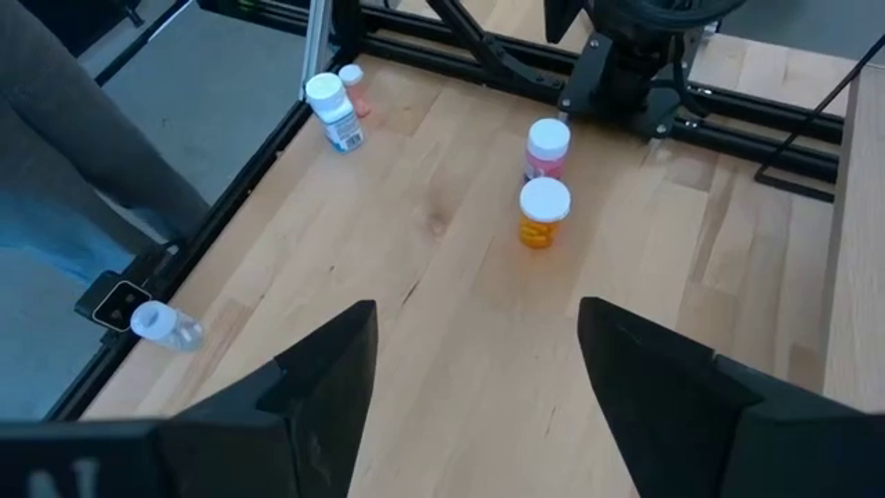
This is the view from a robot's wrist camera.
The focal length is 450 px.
Would moving the gripper left in the camera's view bring it closer to the white bottle at (324, 89)?
a. no
b. yes

b

To swap the places of the white cap at (545, 198) and the white bottle at (324, 89), which way in the image must the white cap at (545, 198) move, left or right?
a. right
b. left

b

